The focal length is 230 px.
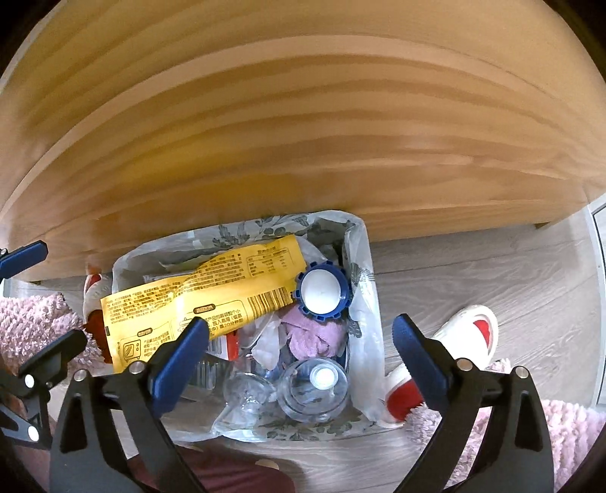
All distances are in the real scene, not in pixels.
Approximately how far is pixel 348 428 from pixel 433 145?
21.7 cm

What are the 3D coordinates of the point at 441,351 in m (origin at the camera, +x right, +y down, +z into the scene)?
(0.055, 0.040, 0.075)

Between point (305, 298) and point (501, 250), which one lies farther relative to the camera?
point (501, 250)

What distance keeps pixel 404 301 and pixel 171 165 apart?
367 millimetres

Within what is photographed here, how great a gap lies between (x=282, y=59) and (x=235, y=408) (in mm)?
264

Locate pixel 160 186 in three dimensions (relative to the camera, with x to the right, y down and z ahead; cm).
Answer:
(-9.7, -4.5, 13.5)

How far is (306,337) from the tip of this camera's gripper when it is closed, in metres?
0.083

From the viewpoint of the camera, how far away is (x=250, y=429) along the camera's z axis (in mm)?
159

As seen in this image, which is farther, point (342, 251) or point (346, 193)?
point (342, 251)

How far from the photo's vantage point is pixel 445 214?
23.4 centimetres

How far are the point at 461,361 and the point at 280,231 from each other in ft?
0.547

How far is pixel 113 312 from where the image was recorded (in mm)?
160

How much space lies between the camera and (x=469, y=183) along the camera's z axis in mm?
165

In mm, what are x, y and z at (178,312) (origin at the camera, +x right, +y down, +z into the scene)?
(-97, 49, 163)

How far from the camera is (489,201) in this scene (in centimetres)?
20.1

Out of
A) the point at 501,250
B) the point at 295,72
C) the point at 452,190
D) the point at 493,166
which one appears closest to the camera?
the point at 295,72

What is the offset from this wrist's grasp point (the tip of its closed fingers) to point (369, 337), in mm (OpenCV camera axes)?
(53, 32, 43)

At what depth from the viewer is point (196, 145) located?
0.110 metres

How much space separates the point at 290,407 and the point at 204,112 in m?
0.230

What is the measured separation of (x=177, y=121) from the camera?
0.295 feet

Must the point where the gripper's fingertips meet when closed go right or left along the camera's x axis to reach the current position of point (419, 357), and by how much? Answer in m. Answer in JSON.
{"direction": "right", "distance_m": 0.047}

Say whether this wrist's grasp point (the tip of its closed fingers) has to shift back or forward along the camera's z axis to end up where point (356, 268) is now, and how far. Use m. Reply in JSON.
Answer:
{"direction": "forward", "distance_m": 0.055}

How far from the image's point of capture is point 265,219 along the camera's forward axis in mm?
198

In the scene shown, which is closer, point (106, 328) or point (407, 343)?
point (407, 343)

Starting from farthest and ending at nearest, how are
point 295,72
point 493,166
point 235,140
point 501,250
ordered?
point 501,250, point 493,166, point 235,140, point 295,72

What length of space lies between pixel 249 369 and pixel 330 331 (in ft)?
0.291

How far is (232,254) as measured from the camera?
197 mm
